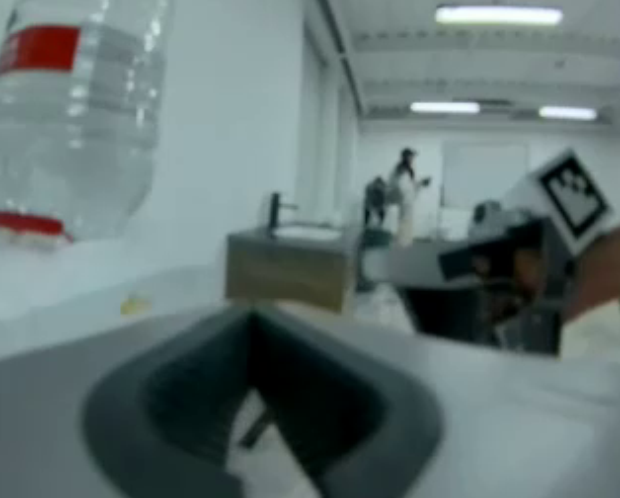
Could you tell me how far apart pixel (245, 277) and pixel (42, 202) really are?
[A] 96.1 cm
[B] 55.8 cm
A
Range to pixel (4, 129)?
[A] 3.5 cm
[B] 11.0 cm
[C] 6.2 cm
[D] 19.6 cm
D
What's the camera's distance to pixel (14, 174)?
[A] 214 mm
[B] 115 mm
A
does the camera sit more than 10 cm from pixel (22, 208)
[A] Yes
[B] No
A
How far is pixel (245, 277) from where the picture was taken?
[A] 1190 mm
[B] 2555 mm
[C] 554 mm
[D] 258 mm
A
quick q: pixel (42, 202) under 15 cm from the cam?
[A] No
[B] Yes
A
